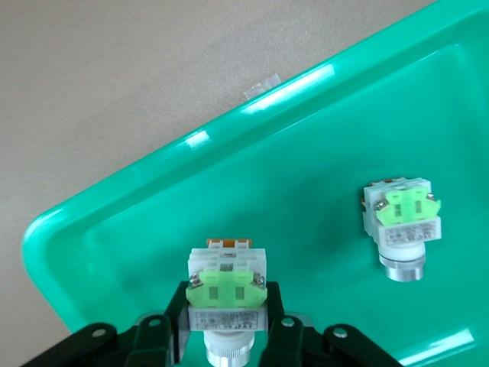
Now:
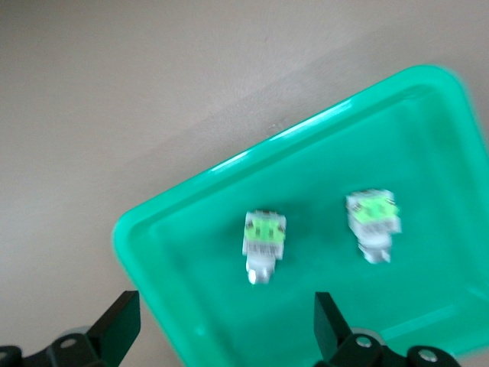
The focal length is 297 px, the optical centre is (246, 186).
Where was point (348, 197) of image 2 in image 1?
[369, 190]
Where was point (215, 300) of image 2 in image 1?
hidden
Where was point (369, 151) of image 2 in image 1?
[397, 122]
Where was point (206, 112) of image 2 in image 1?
[159, 65]
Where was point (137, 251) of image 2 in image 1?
[63, 271]
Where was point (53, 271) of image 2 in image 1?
out of view
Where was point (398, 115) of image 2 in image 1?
[441, 68]
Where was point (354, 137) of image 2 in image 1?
[376, 101]
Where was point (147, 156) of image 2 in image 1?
[76, 132]
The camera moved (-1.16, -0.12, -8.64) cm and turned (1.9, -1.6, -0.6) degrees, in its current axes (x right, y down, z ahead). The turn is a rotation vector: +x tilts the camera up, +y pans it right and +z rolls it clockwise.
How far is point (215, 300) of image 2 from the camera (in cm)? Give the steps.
Match in image 1: hidden, so can't triangulate
Depth by eye: about 31.5 cm
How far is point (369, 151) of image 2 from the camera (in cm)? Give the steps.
Match in image 1: (397, 122)
Lens distortion: small
Corrected for the turn = (397, 122) rotated by (-1.9, 1.6, 0.6) degrees = (407, 133)
Disparity in x = 407 - 369 = 38 px
Pixels from centre = 407 - 246 = 161 px
Depth = (focal length * move right - pixels from centre * move ahead) / disparity = (297 * (-1.16) - 161 * (-8.64)) / 38 = (-344.52 - (-1391.04)) / 38 = 1046.52 / 38 = 27.5 cm
